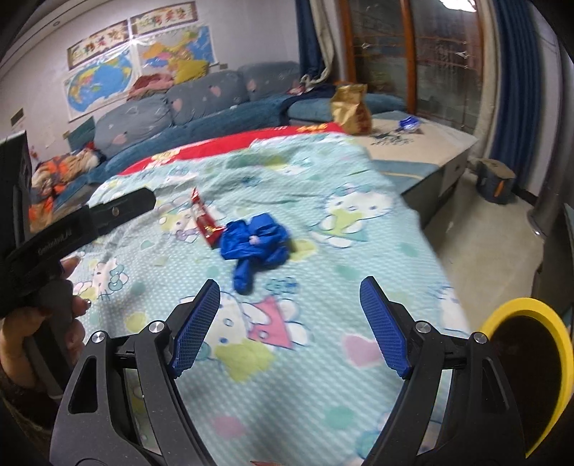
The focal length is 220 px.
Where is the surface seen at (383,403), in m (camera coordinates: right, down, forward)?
(0.065, 0.118, 0.103)

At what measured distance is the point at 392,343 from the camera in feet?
0.236

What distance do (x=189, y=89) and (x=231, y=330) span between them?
267.9 centimetres

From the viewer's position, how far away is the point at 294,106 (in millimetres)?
1822

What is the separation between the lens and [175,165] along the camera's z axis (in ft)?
1.465

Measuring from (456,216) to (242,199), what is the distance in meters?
1.272

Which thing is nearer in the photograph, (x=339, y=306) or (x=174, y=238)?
(x=339, y=306)

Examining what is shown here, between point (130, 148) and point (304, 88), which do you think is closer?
point (130, 148)

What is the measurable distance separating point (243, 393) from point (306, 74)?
9.141 feet

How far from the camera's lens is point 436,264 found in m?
0.195

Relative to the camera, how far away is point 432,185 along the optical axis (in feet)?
2.316

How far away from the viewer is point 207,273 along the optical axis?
220 millimetres

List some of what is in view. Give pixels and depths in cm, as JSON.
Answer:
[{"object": "gold paper bag", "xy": [349, 107], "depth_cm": 84.7}]

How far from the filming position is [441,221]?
3.318 ft

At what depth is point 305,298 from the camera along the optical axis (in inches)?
7.13

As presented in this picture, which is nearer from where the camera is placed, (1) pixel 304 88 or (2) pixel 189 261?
(2) pixel 189 261

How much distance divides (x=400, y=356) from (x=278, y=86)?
119.93 inches

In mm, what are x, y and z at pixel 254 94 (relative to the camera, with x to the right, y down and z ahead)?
(-396, -1666, 2366)
